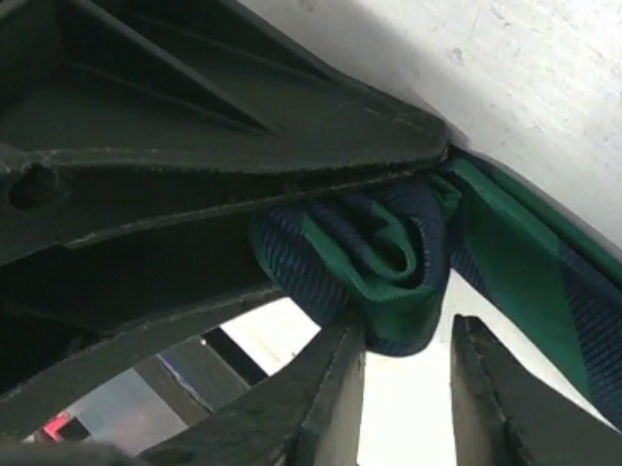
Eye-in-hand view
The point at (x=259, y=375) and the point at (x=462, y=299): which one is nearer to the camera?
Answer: point at (x=462, y=299)
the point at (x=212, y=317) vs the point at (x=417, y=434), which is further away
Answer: point at (x=417, y=434)
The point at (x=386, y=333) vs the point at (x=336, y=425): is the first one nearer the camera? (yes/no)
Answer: no
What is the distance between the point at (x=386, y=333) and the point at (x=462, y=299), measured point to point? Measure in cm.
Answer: 4.6
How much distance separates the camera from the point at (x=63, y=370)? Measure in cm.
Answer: 14.7
